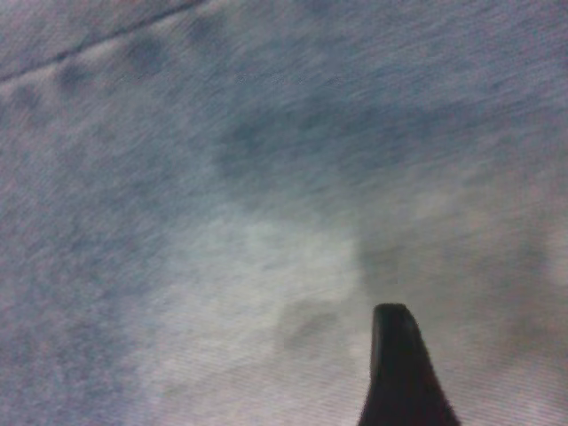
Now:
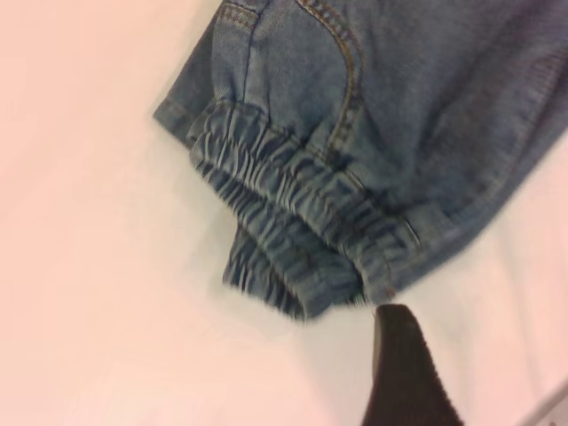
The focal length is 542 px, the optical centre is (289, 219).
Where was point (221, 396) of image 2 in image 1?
out of view
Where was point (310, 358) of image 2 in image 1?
out of view
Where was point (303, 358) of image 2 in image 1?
out of view
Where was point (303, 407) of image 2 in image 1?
out of view
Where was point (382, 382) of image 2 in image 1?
on the gripper
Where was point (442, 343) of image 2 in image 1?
out of view
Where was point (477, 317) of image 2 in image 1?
out of view
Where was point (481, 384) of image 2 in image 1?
out of view
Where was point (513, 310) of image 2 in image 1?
out of view
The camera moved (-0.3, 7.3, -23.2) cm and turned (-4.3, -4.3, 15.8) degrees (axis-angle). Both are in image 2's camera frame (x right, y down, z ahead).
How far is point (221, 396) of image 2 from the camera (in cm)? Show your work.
Match in image 1: out of view, so can't triangulate
Depth ~ 36.9 cm
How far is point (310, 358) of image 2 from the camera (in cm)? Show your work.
Match in image 1: out of view, so can't triangulate
Depth ~ 36.7 cm
